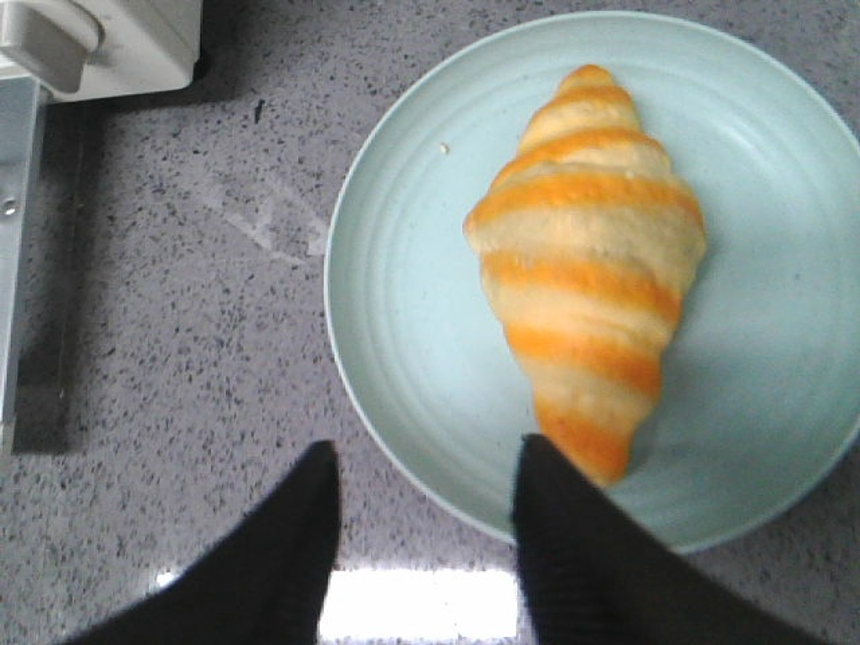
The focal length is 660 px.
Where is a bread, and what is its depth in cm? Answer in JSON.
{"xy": [586, 229], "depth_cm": 21.4}
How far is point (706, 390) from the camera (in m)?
0.24
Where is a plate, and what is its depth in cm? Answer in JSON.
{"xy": [754, 419], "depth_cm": 23.3}
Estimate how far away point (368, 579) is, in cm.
25.1
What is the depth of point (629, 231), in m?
0.21
